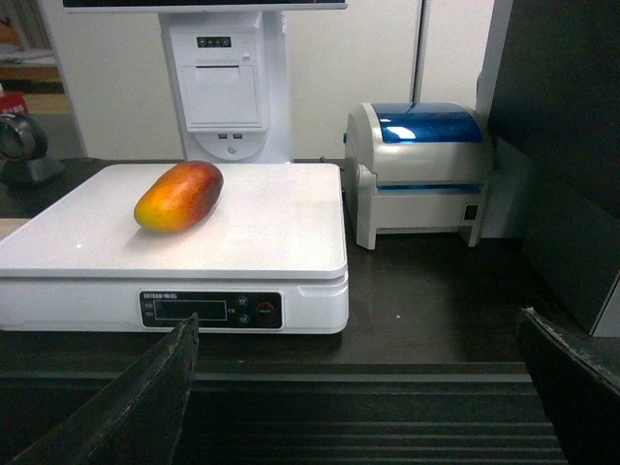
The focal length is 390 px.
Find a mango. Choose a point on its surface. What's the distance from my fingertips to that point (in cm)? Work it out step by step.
Where the fingertips would meet: at (352, 329), depth ≈ 10.1 cm
Mango: at (179, 197), depth ≈ 38.0 cm
Ahead = object depth − fingertip depth = 38.0 − 10.1 = 27.9 cm
Right of the fingertips ≈ -14.3 cm
Down from the fingertips ≈ -6.5 cm
Total distance = √(ahead² + right² + down²) = √(27.9² + (-14.3)² + (-6.5)²) = 32.0 cm
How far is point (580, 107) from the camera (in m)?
0.31
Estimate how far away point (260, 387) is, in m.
0.38
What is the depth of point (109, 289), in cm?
35.8
